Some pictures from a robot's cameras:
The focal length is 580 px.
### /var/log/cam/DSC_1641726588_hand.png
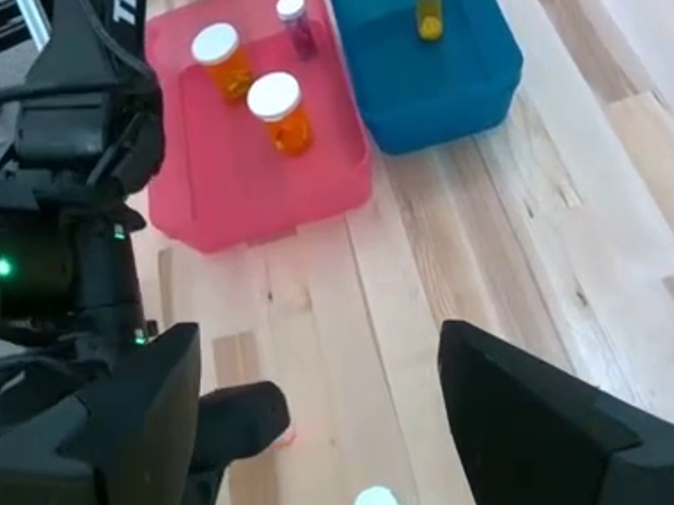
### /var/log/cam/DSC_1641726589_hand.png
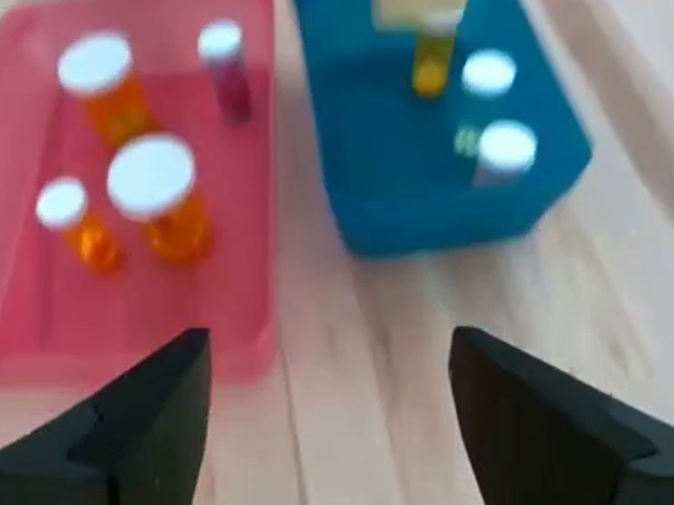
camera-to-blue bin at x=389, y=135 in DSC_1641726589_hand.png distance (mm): 384
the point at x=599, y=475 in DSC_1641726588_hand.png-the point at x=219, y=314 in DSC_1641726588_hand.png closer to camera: point at x=599, y=475 in DSC_1641726588_hand.png
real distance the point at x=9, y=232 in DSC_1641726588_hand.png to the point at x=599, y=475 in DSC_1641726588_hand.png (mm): 239
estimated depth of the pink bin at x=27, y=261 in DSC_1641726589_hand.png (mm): 337
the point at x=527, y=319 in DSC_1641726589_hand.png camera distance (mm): 318
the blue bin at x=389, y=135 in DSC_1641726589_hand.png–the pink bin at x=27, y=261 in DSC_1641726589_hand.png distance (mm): 245
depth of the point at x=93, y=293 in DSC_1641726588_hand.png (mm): 279
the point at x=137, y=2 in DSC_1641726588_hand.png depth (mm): 305
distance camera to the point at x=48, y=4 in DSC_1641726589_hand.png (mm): 387
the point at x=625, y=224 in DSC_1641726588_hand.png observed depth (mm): 449
